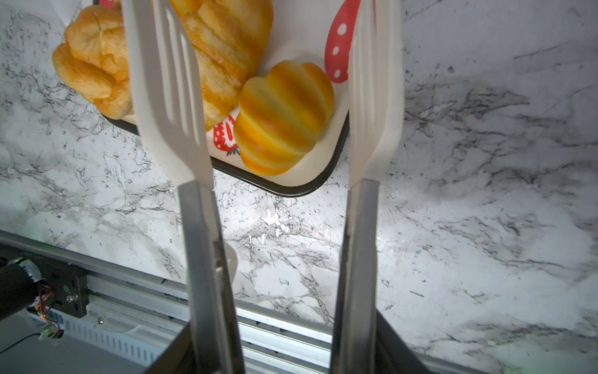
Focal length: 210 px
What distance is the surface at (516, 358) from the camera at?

177 millimeters

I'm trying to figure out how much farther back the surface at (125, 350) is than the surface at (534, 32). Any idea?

152 millimeters

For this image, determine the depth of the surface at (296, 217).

205 millimeters

